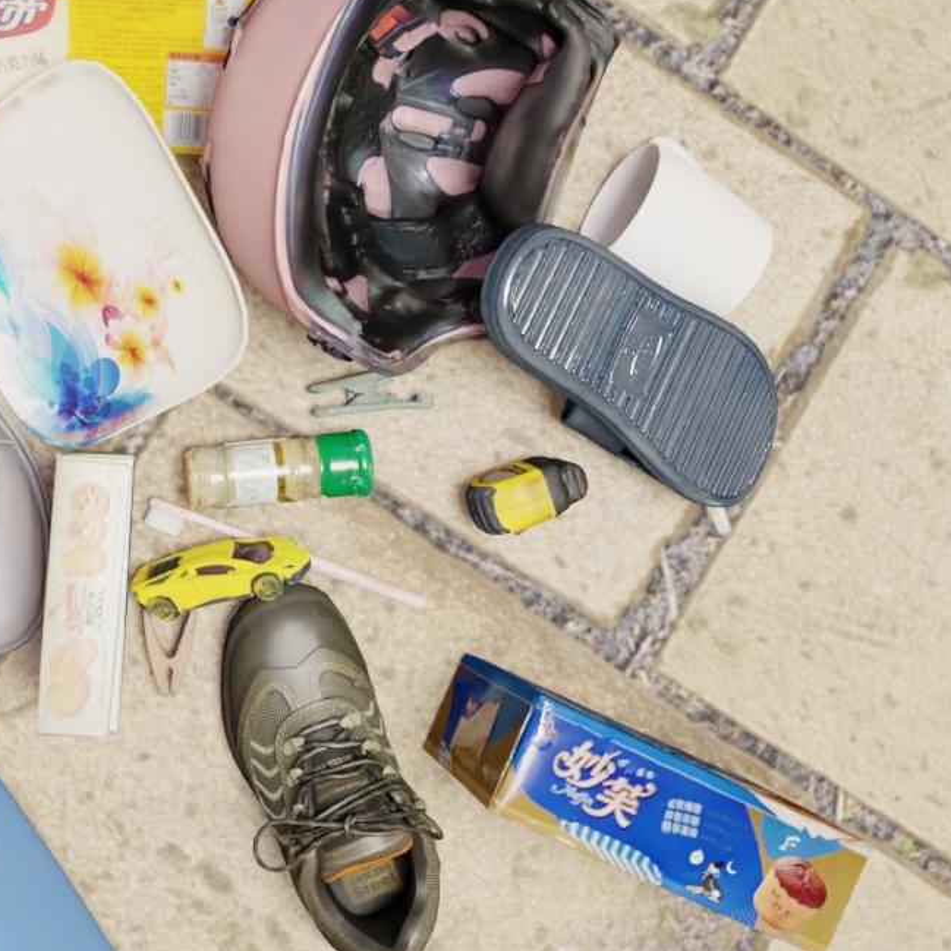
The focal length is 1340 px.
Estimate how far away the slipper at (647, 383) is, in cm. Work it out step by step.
Edges: (486, 274), (770, 450)
Real size parallel to the image plane ≈ 19.7 cm
Apparent size = √((770 - 486)² + (450 - 274)²) = 334 px
Depth = focal length · real size / apparent size = 1340 · 19.7 / 334 = 79.0 cm
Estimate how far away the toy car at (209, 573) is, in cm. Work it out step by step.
Edges: (131, 591), (311, 555)
Real size parallel to the image plane ≈ 10.7 cm
Apparent size = √((311 - 131)² + (591 - 555)²) = 184 px
Depth = focal length · real size / apparent size = 1340 · 10.7 / 184 = 77.9 cm
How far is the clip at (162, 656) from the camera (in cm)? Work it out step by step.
Edges: (194, 611), (162, 696)
Real size parallel to the image plane ≈ 5.4 cm
Apparent size = √((194 - 162)² + (696 - 611)²) = 91 px
Depth = focal length · real size / apparent size = 1340 · 5.4 / 91 = 79.5 cm
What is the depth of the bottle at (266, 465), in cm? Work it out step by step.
Edges: (185, 479), (373, 461)
Real size parallel to the image plane ≈ 11.3 cm
Apparent size = √((373 - 185)² + (479 - 461)²) = 189 px
Depth = focal length · real size / apparent size = 1340 · 11.3 / 189 = 80.1 cm
